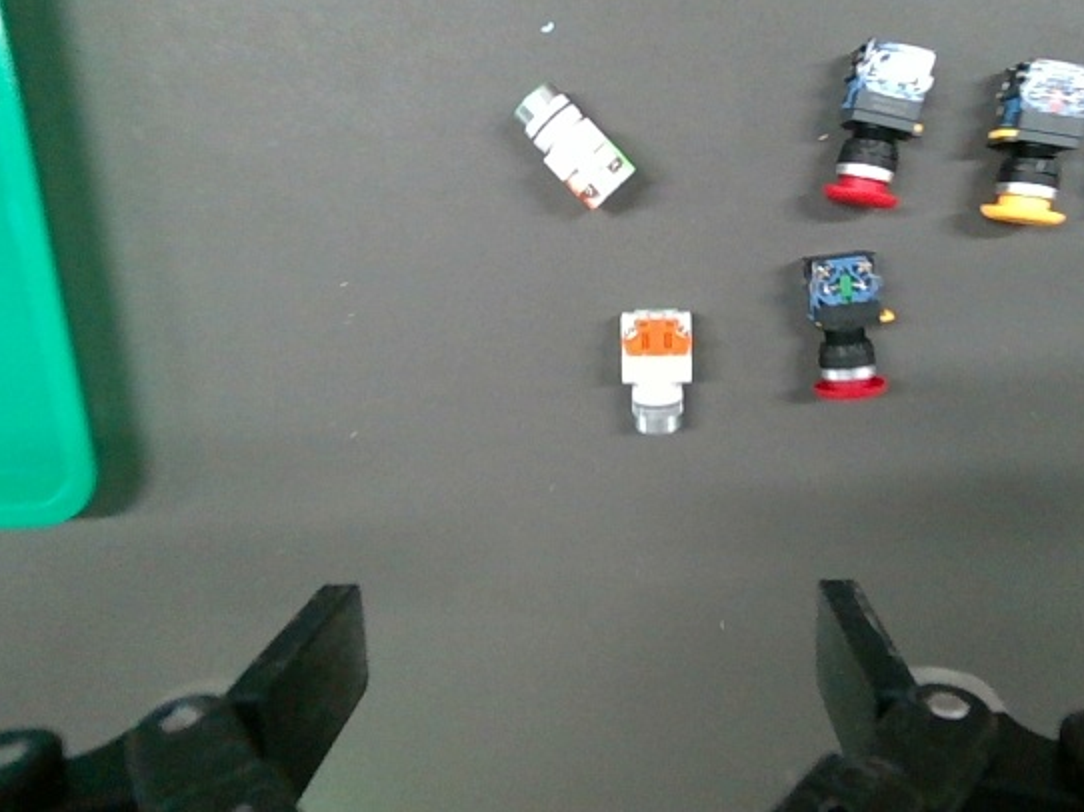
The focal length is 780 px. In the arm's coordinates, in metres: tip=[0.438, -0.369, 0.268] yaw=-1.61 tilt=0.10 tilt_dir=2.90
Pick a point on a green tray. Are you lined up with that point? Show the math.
Green tray: pixel (43, 427)
Spot straight below the gripper: (631, 374)
Gap right in the picture ~ -0.341 m
Gap up in the picture ~ -0.032 m
Picture right, in the arm's axes = (cos(yaw), sin(yaw)) = (cos(-1.61), sin(-1.61)) = (-0.039, -0.999)
Picture up, in the arm's axes = (-sin(yaw), cos(yaw)) = (0.999, -0.039)
Move = gap right * picture right + gap up * picture up = -0.341 * (-0.039, -0.999) + (-0.032) * (0.999, -0.039) = (-0.019, 0.342) m
Goal = tip + move = (0.438, -0.369) + (-0.019, 0.342) = (0.419, -0.027) m
Distance to move = sqrt((-0.019)**2 + 0.342**2) = 0.343 m
Lined up (within 0.02 m)? 0.343 >= 0.02, so no
